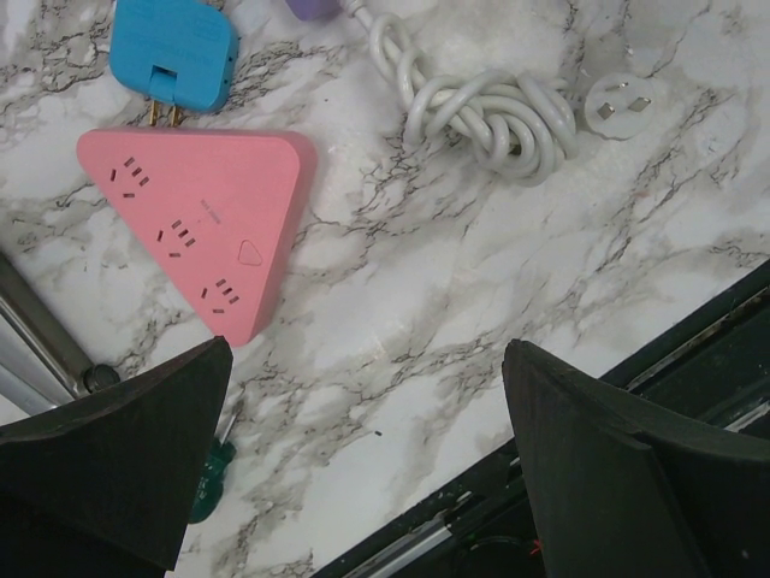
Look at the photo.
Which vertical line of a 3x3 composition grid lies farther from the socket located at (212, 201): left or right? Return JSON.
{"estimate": "right"}

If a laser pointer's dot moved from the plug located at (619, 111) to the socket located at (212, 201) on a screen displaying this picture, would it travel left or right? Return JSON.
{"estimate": "left"}

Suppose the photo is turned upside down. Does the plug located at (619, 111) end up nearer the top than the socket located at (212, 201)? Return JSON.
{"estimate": "no"}

